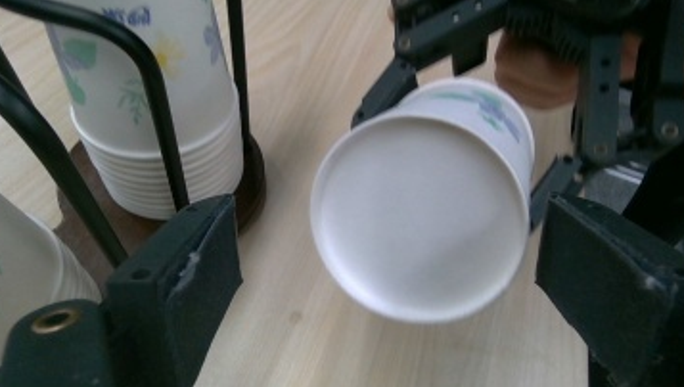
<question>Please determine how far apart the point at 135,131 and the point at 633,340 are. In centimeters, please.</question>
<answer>Approximately 17.0cm.</answer>
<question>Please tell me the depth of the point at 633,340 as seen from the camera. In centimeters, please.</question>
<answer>Approximately 6.7cm.</answer>
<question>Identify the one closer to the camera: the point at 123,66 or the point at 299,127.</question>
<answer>The point at 123,66.</answer>
